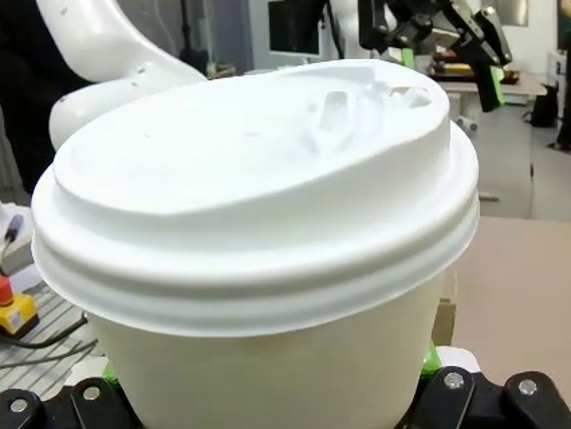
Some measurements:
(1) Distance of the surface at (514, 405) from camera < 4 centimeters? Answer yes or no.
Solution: no
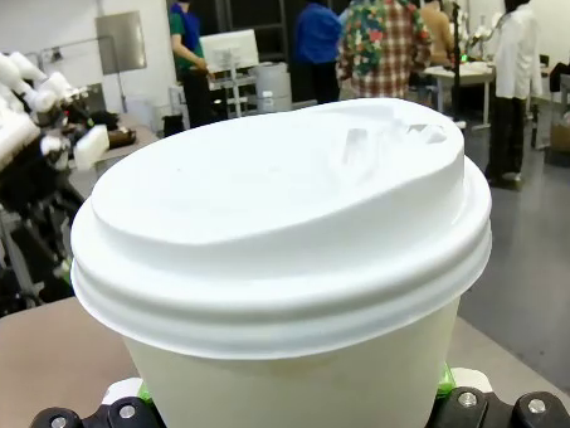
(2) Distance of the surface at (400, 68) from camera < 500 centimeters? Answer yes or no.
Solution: yes
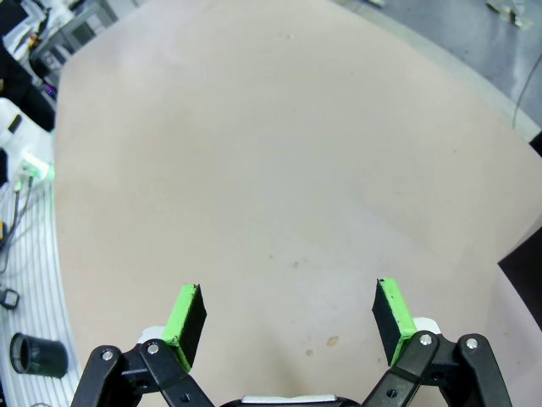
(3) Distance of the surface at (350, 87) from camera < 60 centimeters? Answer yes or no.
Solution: yes
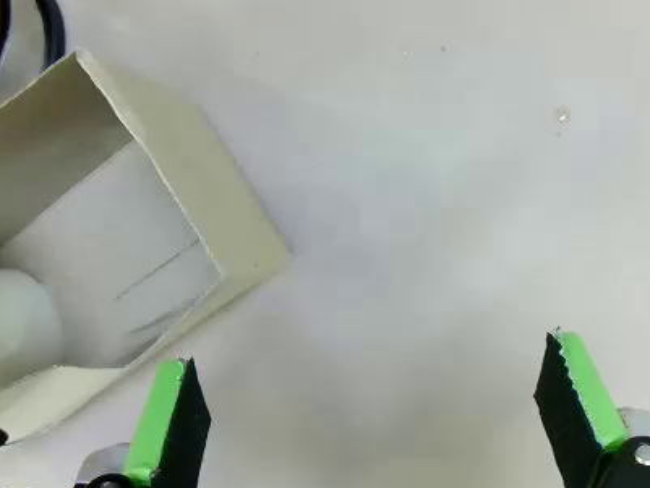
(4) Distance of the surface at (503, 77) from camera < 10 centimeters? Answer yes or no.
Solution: no
